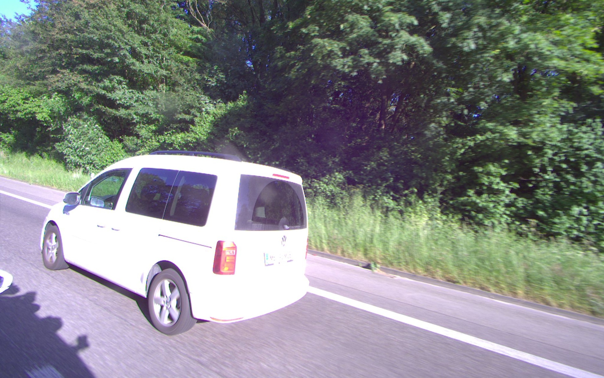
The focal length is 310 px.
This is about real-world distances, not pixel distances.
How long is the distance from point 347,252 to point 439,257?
227 cm

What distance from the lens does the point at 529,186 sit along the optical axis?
34.1 feet

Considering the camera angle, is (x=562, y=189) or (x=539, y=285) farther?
(x=562, y=189)

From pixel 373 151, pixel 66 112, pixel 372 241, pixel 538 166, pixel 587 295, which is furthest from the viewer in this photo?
pixel 66 112

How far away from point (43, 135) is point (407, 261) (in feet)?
111

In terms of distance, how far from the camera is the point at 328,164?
43.1 feet

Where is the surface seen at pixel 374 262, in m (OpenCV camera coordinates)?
(1.80, 1.57, 7.85)

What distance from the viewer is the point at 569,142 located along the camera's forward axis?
28.1 ft

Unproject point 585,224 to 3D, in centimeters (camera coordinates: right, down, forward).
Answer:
(781, 72, 860)

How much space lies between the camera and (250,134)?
15176 mm

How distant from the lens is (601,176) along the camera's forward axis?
330 inches

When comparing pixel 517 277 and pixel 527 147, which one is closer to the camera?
pixel 517 277

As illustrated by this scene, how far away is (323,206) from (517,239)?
933 centimetres

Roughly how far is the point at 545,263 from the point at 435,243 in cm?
228

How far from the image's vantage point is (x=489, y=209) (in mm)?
9843

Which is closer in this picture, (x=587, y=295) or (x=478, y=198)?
(x=587, y=295)

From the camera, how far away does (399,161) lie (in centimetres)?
1157

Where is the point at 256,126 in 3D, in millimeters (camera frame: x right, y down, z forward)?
(-2296, -3325, 15169)

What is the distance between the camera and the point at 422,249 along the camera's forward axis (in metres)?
7.67

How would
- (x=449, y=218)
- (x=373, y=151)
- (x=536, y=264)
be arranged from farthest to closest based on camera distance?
1. (x=373, y=151)
2. (x=449, y=218)
3. (x=536, y=264)

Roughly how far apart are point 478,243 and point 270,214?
8404mm

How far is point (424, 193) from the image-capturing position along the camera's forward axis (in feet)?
39.7

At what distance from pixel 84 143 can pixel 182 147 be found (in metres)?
10.1
